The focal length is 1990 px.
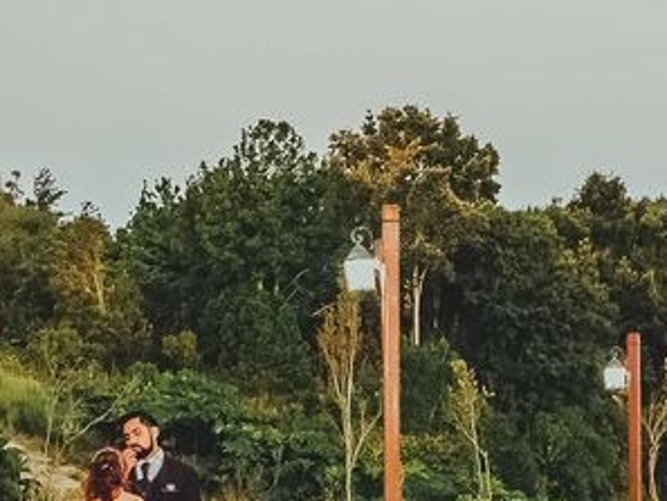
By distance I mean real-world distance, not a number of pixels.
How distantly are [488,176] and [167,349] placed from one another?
17.8 metres

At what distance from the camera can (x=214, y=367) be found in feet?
154

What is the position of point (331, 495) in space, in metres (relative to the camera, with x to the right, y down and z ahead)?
(-0.05, 4.66, 37.71)

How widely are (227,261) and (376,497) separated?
11.2 m

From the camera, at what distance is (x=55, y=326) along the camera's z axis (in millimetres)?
46048

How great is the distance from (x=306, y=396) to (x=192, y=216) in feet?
28.8

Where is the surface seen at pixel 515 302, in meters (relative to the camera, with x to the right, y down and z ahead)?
(4.84, 1.37, 52.76)

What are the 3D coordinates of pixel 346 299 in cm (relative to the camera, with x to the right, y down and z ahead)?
(23, 85, 3440)

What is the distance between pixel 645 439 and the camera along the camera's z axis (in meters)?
52.3

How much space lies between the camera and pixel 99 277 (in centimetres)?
4761

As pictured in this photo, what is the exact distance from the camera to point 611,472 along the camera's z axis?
4909 centimetres

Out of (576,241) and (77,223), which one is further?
(576,241)

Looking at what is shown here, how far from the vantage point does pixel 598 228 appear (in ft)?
203

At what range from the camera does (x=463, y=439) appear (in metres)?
43.7

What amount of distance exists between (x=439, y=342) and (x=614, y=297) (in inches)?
495

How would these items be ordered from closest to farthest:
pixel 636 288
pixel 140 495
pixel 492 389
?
1. pixel 140 495
2. pixel 492 389
3. pixel 636 288

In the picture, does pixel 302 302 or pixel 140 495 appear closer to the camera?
pixel 140 495

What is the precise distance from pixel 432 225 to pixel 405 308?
2820mm

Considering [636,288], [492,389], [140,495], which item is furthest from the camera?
[636,288]

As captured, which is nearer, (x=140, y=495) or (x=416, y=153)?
(x=140, y=495)

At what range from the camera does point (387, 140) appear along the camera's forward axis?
59038 millimetres

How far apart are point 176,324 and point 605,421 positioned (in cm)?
1160

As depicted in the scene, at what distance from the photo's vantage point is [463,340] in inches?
2072
